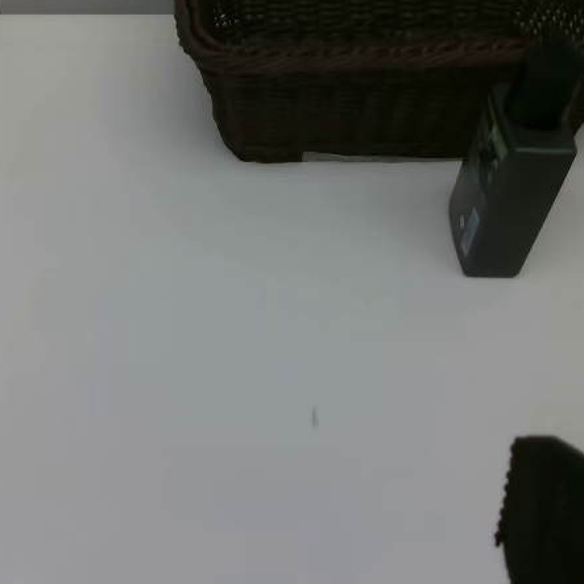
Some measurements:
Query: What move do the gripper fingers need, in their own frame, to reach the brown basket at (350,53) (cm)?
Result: right 7.2, up 1.2 and forward 36.6
